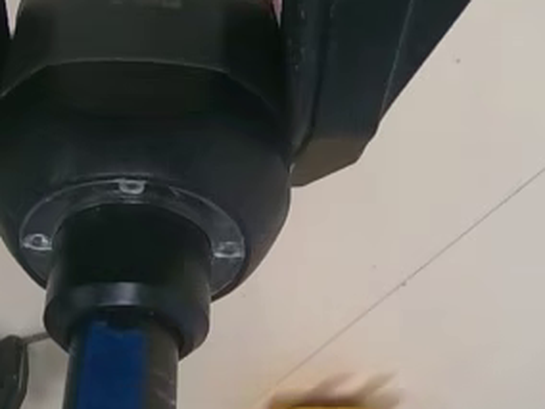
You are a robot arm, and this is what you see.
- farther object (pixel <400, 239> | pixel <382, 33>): pixel <400, 239>
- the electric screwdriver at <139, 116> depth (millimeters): 73
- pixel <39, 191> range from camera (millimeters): 74
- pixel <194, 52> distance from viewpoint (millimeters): 78
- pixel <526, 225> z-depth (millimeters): 370
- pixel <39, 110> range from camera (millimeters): 74
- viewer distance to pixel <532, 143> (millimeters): 326
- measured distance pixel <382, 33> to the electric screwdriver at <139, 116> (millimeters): 24
